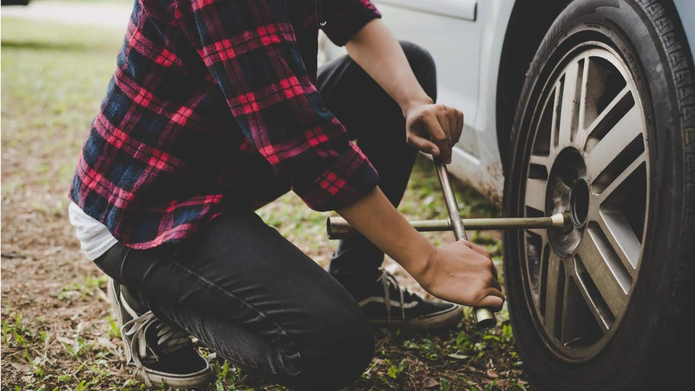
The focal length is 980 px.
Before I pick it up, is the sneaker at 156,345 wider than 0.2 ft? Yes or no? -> yes
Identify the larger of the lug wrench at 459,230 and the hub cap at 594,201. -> The hub cap wins.
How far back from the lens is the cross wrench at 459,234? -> The camera is 4.4 ft from the cross wrench at 459,234.
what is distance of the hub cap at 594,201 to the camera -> The depth is 4.5 ft.
